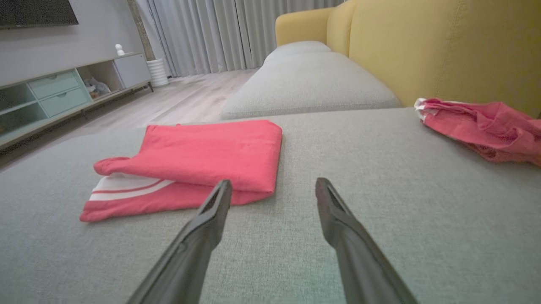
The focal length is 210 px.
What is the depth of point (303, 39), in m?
2.398
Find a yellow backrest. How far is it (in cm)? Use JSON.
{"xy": [449, 50], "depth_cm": 44.5}
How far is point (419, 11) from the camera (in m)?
0.517
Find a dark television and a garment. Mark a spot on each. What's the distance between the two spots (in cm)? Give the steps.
Dark television: at (61, 16), depth: about 182.6 cm
Garment: at (190, 156), depth: about 23.5 cm
Difference across the image: about 238.2 cm
Depth difference = 182.6 - 23.5 = 159.1 cm
Distance = sqrt(difference across the image^2 + depth difference^2) = sqrt(238.2^2 + 159.1^2) = 286.4 cm
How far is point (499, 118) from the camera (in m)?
0.204
